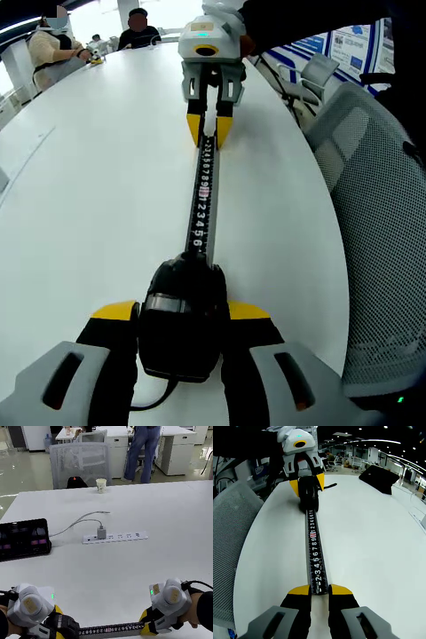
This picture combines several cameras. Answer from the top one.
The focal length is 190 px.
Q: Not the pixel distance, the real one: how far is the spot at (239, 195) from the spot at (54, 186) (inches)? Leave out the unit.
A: 11.3
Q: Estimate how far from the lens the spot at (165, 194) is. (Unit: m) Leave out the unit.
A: 0.225
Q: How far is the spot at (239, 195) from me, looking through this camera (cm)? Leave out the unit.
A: 23.1
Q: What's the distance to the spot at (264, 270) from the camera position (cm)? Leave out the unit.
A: 18.5
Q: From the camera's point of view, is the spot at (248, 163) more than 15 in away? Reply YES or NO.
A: NO
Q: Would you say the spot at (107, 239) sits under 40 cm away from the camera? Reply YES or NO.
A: YES
